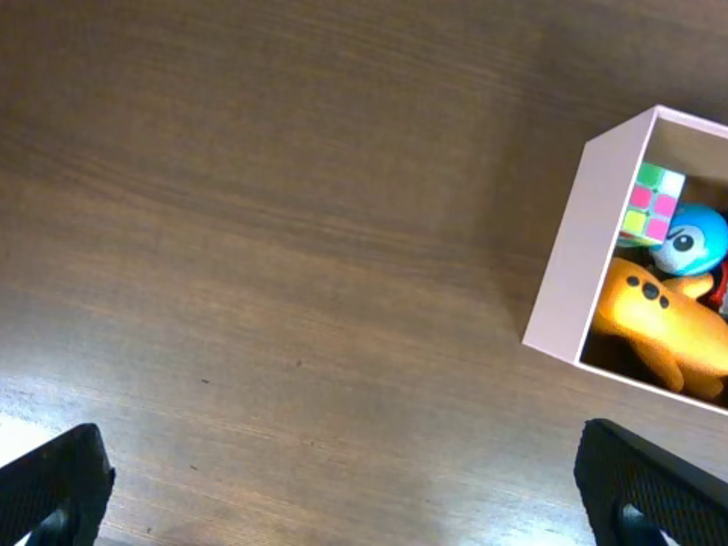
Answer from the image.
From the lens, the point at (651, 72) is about 17 in away.
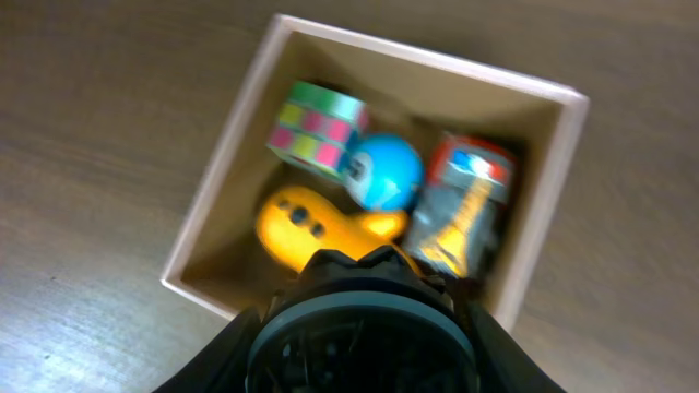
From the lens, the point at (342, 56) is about 10 in away.
